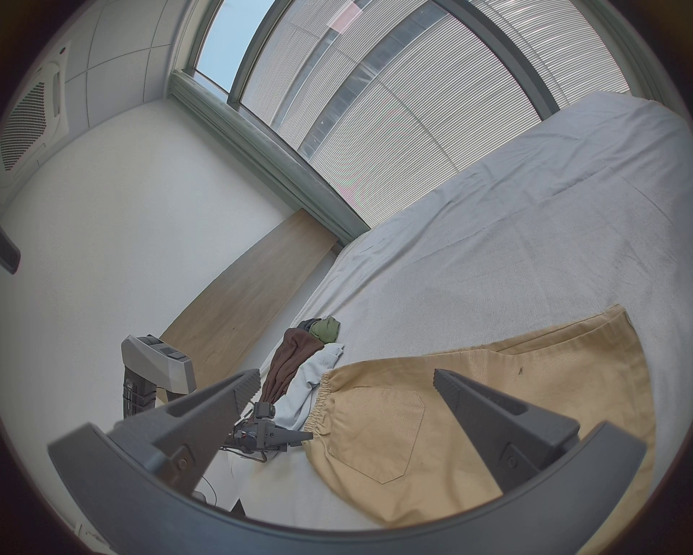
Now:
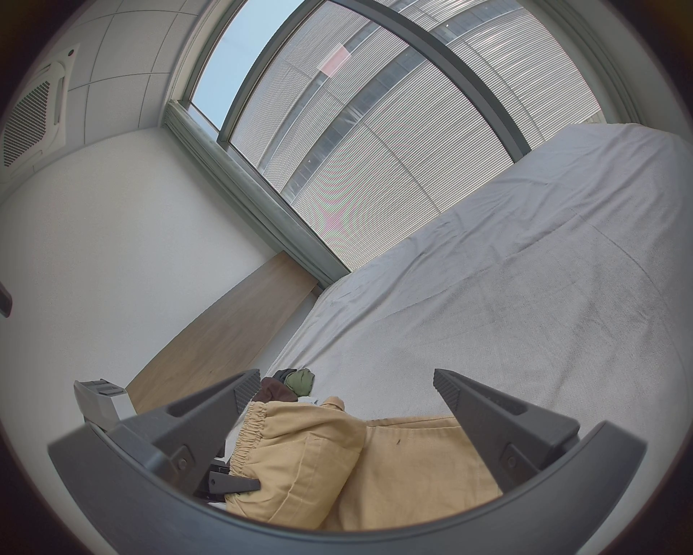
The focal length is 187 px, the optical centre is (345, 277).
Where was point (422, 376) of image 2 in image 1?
[460, 311]
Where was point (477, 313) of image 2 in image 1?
[514, 249]
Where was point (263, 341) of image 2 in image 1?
[284, 297]
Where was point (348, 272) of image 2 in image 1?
[368, 229]
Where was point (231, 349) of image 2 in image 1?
[253, 305]
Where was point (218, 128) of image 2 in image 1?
[227, 90]
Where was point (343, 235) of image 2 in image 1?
[363, 190]
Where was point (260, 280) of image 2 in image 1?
[280, 237]
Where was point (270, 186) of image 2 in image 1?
[286, 143]
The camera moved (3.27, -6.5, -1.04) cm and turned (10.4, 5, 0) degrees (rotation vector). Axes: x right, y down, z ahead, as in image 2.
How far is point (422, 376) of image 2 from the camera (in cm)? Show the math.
Match in image 1: (460, 311)
Lens distortion: too large to triangulate
Depth ≈ 29.2 cm
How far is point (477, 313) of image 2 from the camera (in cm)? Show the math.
Match in image 1: (514, 249)
Lens distortion: too large to triangulate
Depth ≈ 30.1 cm
